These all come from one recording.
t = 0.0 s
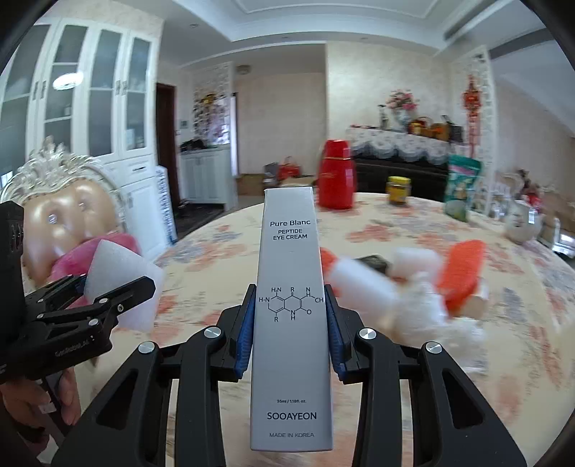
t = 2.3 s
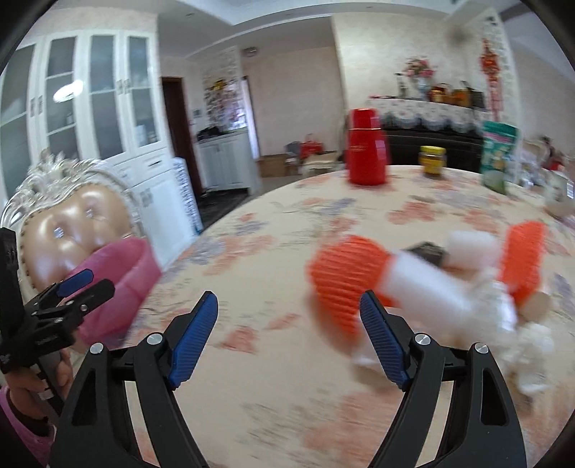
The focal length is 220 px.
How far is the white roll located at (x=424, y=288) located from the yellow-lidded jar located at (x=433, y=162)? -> 68.6cm.
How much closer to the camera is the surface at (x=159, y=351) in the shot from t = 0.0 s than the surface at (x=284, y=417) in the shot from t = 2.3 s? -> 7.8cm.
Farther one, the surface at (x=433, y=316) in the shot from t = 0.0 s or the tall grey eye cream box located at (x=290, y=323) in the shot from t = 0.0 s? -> The surface at (x=433, y=316) in the shot from t = 0.0 s.
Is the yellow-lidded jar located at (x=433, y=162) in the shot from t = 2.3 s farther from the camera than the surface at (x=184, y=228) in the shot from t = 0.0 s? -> No.
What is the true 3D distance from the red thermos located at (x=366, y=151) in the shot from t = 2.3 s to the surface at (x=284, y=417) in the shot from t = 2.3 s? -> 64.8cm.
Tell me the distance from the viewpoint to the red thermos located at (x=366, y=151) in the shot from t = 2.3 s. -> 59.1cm.
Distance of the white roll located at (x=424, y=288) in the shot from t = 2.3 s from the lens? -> 15.3cm.
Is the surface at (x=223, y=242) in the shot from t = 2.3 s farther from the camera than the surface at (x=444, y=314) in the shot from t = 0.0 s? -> Yes.
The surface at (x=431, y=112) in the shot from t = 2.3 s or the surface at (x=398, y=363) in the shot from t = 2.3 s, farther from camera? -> The surface at (x=431, y=112) in the shot from t = 2.3 s.
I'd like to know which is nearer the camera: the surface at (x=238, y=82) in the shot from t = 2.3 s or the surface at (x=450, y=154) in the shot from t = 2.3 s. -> The surface at (x=450, y=154) in the shot from t = 2.3 s.
